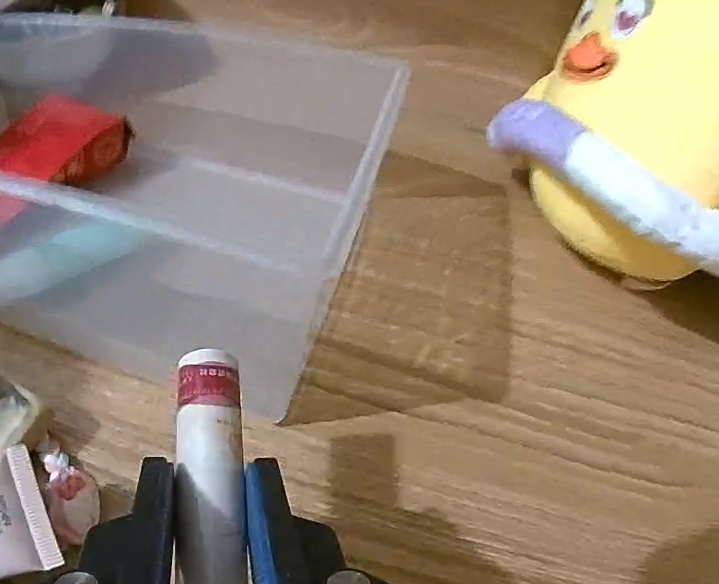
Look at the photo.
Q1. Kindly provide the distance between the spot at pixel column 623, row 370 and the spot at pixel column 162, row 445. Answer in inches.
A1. about 7.8 inches

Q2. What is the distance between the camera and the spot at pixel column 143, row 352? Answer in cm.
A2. about 17.5 centimetres

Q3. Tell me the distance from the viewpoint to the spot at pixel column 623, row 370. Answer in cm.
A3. about 23.9 centimetres

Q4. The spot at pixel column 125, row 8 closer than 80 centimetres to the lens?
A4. yep

